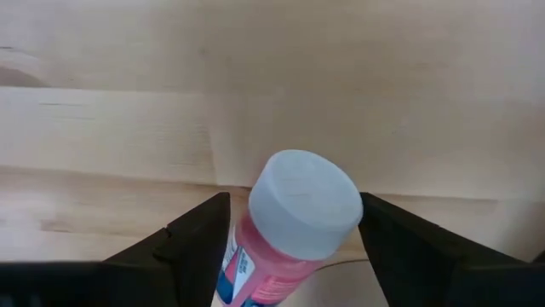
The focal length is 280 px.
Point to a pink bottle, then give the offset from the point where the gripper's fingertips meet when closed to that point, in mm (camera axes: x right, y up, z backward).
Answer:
[285,230], offset (-5, -7, 15)

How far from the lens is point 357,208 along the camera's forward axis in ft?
0.321

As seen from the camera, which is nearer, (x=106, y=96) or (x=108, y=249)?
(x=106, y=96)

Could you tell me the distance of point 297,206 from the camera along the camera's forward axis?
0.094 metres

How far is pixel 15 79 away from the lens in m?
0.103

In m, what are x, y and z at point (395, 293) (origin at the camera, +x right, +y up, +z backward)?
(0.037, -0.040, -0.080)

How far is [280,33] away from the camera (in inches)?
3.41

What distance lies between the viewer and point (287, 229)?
94mm

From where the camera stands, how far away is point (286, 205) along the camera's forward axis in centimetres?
9.3

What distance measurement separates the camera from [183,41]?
90 millimetres

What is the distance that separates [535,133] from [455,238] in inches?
2.70

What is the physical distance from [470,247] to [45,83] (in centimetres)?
14.5

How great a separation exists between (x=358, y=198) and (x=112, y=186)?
0.376 ft

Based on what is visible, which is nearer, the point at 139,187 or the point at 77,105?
the point at 77,105

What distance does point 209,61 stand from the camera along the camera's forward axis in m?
0.094

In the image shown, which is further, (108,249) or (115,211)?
(108,249)

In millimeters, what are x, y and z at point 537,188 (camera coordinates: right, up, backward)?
(114, -14, -117)

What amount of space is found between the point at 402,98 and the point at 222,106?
0.065 m
